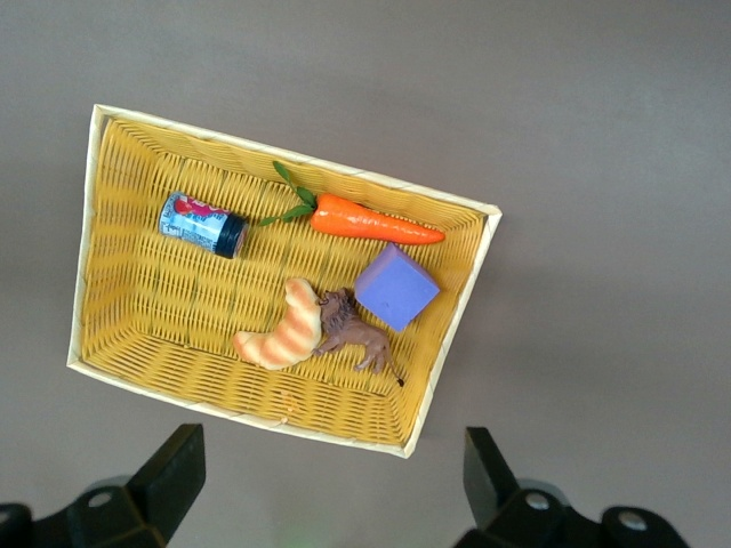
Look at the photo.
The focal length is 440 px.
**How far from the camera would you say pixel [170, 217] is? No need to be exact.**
Looks like 44cm.

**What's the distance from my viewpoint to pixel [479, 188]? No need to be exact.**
Maybe 48cm.

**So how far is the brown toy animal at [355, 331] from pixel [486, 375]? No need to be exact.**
About 17cm.

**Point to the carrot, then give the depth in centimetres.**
[371, 219], 46cm

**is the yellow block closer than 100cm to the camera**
No yellow block in view, so I can't say.

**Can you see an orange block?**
No.

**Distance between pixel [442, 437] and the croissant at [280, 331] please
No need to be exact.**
It's about 25cm.

